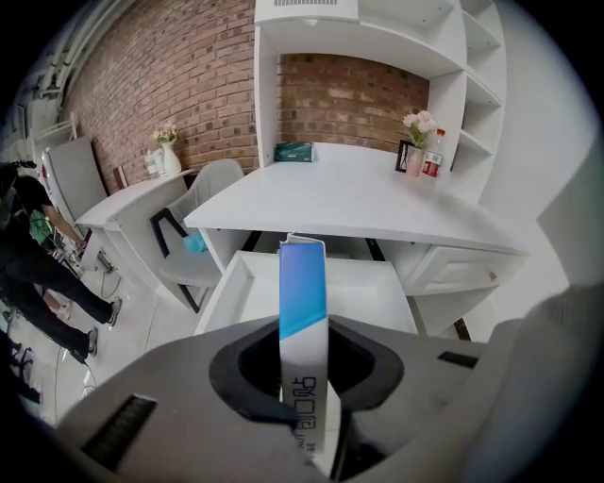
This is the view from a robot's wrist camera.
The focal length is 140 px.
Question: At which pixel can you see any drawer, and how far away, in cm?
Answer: [226, 287], 24.2 centimetres

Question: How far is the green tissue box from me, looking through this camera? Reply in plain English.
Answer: It's about 52.6 centimetres away.

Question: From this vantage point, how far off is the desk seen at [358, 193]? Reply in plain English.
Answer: That's 26.1 centimetres.

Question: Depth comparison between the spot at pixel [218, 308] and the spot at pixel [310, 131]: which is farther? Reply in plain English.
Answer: Probably the spot at pixel [310, 131].

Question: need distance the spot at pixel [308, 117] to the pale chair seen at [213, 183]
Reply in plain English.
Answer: ~59.5 centimetres

